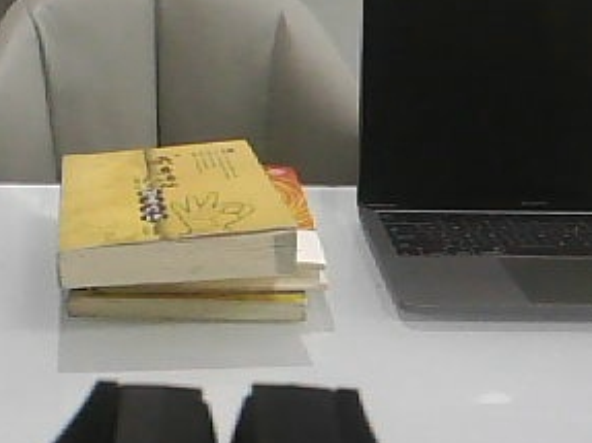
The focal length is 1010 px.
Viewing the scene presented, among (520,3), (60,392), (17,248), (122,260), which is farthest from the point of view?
(520,3)

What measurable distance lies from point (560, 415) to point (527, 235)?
0.26 meters

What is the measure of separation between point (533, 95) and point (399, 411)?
1.254ft

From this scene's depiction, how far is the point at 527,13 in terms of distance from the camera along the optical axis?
0.82 m

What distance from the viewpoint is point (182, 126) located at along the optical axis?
1182mm

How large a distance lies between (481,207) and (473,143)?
0.176 ft

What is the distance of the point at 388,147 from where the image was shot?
0.83 metres

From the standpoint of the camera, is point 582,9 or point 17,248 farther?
point 582,9

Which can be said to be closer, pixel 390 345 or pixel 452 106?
pixel 390 345

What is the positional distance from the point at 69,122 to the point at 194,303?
1.803 ft

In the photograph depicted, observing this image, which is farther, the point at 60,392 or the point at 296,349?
the point at 296,349

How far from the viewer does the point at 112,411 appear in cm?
10.8

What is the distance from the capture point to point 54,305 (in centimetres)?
65.2

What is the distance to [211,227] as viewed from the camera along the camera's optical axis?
2.001 feet

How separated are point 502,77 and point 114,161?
31.9 centimetres

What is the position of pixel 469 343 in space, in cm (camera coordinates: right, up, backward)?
(10.5, -7.4, -62.3)

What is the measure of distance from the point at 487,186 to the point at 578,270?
148mm

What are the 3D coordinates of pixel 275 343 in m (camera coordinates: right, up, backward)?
(-0.013, -0.074, -0.612)

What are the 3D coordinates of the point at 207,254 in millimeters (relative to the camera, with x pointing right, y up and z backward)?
(-53, -20, -599)

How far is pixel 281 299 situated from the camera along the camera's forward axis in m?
0.64

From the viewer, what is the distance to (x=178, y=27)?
1.18 m

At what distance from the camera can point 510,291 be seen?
0.68 m

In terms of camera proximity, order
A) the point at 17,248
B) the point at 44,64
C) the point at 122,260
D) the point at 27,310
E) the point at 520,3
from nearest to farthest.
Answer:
the point at 122,260 < the point at 27,310 < the point at 17,248 < the point at 520,3 < the point at 44,64
